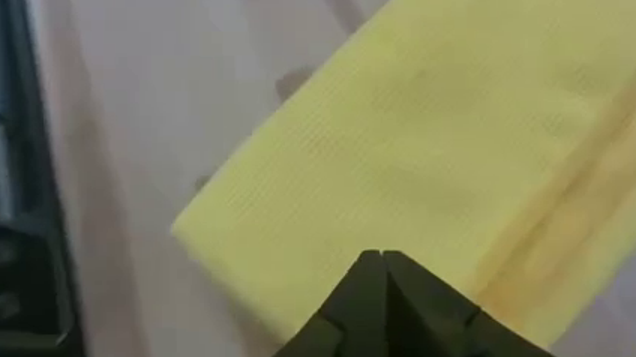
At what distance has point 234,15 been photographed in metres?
0.21

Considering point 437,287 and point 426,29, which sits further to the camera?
point 426,29

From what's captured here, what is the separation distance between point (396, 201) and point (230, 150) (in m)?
0.08

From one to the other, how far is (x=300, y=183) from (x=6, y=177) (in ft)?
0.46

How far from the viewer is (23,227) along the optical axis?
171 millimetres

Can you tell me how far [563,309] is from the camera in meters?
0.13

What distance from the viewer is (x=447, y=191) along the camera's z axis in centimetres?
13.6

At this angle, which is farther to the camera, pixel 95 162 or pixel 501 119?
pixel 95 162

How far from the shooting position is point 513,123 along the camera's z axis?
0.462 ft

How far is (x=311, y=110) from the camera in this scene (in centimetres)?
14.5

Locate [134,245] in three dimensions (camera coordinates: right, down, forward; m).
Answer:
(-0.068, 0.025, 0.183)

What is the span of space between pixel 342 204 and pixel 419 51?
0.05 m

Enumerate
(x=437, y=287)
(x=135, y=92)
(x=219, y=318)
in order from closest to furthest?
(x=437, y=287)
(x=219, y=318)
(x=135, y=92)

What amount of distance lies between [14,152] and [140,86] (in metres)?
0.06

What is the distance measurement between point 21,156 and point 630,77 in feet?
0.76

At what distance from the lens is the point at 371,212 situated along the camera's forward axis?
137mm

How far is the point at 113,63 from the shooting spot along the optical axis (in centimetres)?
22.0

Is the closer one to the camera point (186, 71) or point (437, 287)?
point (437, 287)

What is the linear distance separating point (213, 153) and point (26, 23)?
134 mm

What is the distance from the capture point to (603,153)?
0.457ft

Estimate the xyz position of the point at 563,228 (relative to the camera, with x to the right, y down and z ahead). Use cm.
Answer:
(7.0, 1.4, 13.6)

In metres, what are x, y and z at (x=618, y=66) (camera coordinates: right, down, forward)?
(0.089, -0.033, 0.141)

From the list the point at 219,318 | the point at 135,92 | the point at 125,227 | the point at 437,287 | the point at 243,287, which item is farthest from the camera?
the point at 135,92
